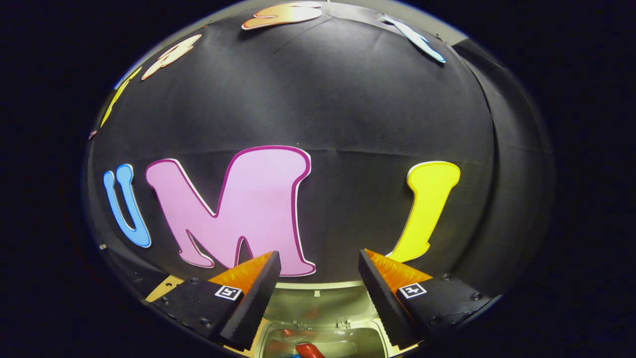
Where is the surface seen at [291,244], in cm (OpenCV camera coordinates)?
(-4.6, 11.8, 25.8)

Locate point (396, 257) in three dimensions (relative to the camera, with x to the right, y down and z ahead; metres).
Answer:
(0.184, 0.195, 0.308)

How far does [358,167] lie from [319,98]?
0.424 ft

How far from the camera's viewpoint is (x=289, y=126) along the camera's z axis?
20.6 cm

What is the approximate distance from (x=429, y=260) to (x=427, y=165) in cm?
35.2

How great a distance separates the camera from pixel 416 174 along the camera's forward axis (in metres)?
0.24

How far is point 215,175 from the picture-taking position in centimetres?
21.0

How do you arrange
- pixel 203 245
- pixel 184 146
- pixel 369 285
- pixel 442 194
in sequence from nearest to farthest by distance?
pixel 369 285, pixel 184 146, pixel 203 245, pixel 442 194

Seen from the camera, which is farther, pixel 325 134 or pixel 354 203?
pixel 354 203

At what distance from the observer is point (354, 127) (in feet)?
0.71

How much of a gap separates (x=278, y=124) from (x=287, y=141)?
0.03 meters

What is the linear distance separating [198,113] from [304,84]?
0.18m

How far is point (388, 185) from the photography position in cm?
24.7

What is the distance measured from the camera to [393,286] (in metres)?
0.07

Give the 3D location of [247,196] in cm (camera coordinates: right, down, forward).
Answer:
(-10.6, 2.1, 22.4)

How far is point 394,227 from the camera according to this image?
0.28 m

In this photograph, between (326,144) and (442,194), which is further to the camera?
(442,194)

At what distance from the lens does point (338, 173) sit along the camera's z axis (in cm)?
23.2

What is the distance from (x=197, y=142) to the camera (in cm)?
19.2

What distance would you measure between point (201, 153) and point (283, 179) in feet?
0.47

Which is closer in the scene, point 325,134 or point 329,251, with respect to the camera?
point 325,134

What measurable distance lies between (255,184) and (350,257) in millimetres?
238

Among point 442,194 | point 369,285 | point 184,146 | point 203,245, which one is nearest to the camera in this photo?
point 369,285
